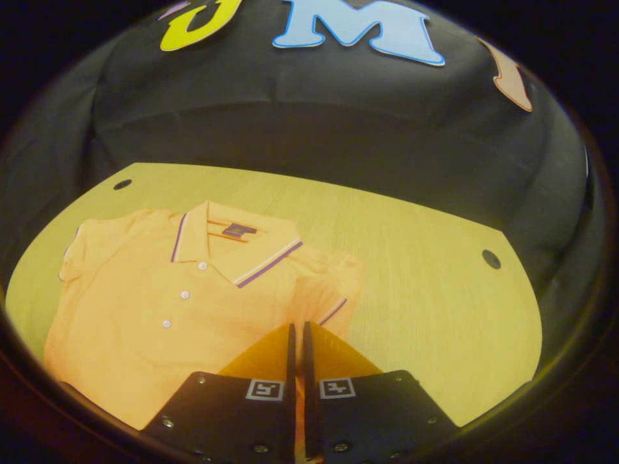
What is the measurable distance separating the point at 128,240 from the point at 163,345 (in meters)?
0.173

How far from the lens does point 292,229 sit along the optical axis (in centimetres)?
27.5

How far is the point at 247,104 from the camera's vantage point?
348 mm

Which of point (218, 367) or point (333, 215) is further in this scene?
point (333, 215)

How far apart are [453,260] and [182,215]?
1.450ft

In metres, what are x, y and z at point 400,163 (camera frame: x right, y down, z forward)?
(0.188, -0.160, 0.373)

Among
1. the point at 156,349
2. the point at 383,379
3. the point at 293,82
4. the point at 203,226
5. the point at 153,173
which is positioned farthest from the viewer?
the point at 153,173

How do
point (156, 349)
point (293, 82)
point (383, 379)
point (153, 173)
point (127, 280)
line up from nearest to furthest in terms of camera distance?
point (383, 379)
point (156, 349)
point (127, 280)
point (293, 82)
point (153, 173)

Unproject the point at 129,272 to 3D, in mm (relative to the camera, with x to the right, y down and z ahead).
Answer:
(-227, 57, 180)

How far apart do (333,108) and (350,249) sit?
12.02 inches

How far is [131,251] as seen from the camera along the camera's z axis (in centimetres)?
19.5

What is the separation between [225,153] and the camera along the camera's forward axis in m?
0.433

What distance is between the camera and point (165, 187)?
0.352 m

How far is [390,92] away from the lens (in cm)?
28.1

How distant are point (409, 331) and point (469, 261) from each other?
0.206 metres

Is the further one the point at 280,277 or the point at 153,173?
the point at 153,173

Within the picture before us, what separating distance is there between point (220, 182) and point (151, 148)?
36.8 centimetres

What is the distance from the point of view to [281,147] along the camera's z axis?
15.96 inches

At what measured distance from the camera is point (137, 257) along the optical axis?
0.197 m

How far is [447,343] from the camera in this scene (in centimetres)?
16.3

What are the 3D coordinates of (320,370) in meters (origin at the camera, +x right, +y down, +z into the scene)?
(0.007, 0.079, 0.081)

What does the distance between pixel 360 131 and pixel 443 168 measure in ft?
0.642

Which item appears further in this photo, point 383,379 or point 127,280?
point 127,280
